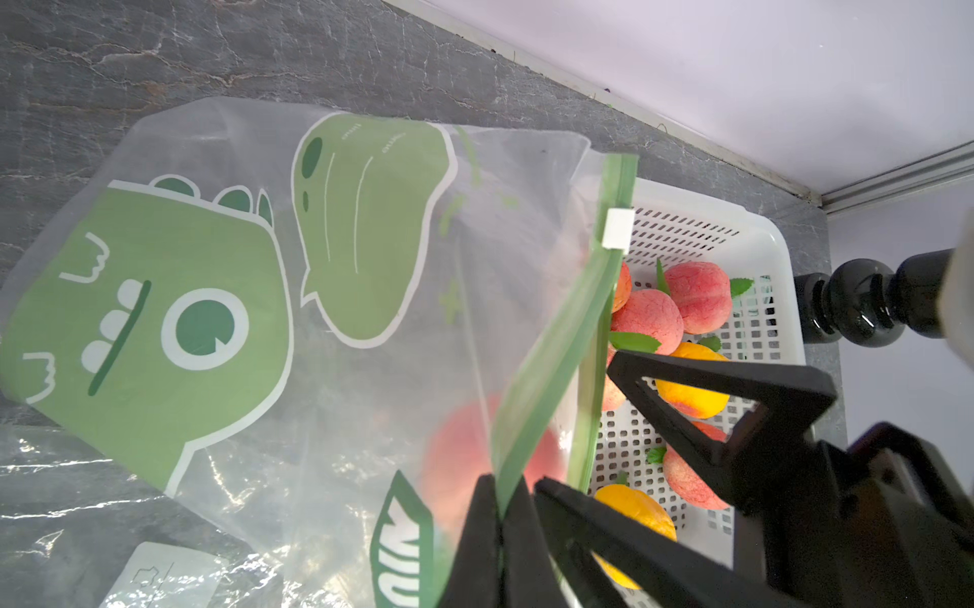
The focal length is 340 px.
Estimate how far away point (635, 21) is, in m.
0.36
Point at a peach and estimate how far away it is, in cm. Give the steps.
Location: (698, 283)
Edges: (692, 262), (712, 331)
Size in the image = √((712 - 692)² + (331 - 262)²) = 72 px
True size ≈ 6.8 cm
Depth = focal length · true size / size in the image = 340 · 6.8 / 72 = 32.1 cm
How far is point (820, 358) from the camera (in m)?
0.52
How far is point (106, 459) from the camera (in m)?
0.21
